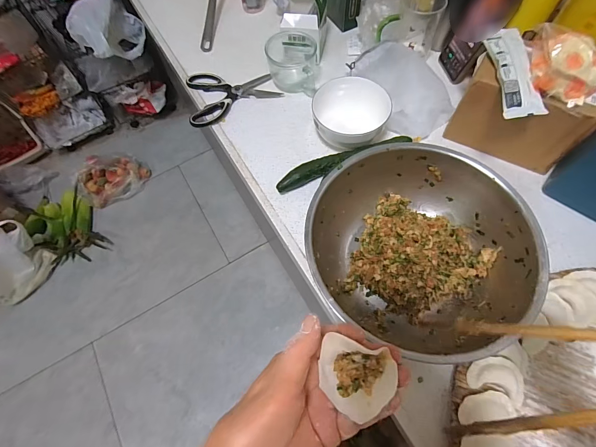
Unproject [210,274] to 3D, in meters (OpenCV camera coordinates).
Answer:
(-0.366, 0.214, 1.285)

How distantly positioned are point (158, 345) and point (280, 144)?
99.9 centimetres

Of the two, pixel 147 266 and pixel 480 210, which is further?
pixel 147 266

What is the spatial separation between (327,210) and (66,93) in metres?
1.605

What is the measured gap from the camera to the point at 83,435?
1053 mm

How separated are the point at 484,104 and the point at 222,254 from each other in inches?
43.32

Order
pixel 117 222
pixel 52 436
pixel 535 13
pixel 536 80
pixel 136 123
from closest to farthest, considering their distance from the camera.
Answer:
pixel 536 80 → pixel 535 13 → pixel 52 436 → pixel 117 222 → pixel 136 123

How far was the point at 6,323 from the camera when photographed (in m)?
1.198

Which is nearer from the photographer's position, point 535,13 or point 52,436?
point 535,13

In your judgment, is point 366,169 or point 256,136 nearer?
point 366,169

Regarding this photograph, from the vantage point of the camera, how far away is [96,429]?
105.8 cm

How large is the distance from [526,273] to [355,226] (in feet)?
0.713

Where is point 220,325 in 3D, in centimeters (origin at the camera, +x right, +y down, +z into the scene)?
(-30.6, 40.5, 122.0)

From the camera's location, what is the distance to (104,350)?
45.84 inches

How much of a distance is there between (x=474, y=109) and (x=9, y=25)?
1660 millimetres

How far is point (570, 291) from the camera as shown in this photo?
386 millimetres

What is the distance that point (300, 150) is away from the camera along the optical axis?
1.815 ft

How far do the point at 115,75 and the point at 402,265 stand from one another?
5.243 ft

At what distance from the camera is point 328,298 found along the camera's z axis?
1.100ft

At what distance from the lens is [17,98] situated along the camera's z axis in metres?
1.355

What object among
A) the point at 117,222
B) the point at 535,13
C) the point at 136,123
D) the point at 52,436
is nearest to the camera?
the point at 535,13

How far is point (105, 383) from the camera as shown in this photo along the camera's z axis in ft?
3.627

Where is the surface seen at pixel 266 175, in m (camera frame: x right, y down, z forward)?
(-0.054, -0.082, 0.530)
